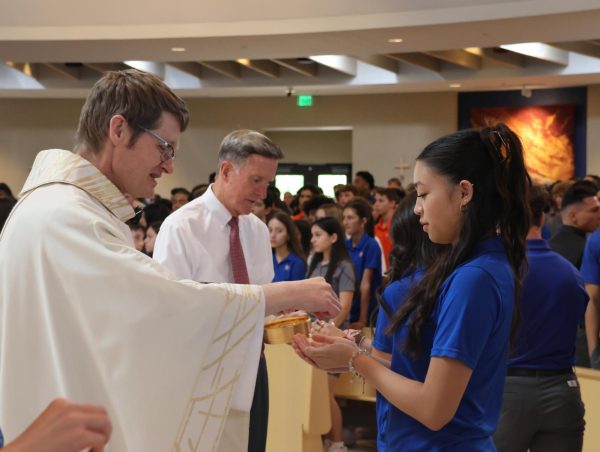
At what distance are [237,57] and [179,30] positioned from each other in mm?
1908

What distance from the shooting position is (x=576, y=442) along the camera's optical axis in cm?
355

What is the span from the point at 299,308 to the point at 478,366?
503 mm

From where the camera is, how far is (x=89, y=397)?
7.00 feet

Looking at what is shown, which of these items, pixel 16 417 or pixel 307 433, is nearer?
pixel 16 417

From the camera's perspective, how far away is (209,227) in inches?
151

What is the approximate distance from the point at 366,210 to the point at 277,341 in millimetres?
4898

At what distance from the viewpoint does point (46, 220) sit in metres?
2.15

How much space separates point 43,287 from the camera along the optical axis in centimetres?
211

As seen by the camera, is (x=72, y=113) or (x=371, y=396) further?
(x=72, y=113)

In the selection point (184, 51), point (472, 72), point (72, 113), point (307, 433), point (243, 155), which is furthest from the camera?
point (72, 113)

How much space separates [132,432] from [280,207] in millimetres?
7433

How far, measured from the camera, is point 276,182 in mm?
19922

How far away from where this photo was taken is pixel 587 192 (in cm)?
598

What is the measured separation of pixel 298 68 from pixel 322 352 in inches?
516

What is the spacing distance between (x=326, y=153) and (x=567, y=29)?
996cm

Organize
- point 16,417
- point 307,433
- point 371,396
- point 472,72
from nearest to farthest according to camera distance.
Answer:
1. point 16,417
2. point 307,433
3. point 371,396
4. point 472,72

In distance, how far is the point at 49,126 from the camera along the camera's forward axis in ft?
63.5

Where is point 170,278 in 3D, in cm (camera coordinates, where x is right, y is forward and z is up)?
(-32, 221, -13)

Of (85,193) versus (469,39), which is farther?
(469,39)

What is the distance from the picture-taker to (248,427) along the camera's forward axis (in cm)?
348

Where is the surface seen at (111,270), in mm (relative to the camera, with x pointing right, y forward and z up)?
(-448, 2148, -106)

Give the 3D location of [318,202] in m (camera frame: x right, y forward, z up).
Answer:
(0.20, 9.91, 0.26)
